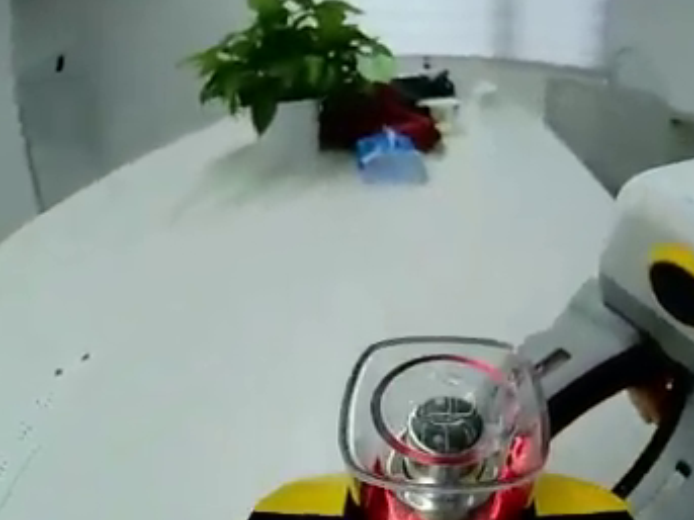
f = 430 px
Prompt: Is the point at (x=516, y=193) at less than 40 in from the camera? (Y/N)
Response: Y.

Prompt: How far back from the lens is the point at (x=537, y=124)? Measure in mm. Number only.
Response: 1137

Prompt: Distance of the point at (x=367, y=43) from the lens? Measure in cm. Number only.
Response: 81.6

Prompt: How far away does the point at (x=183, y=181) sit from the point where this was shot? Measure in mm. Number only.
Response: 808

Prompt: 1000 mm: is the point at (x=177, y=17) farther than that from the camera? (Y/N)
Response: Y.

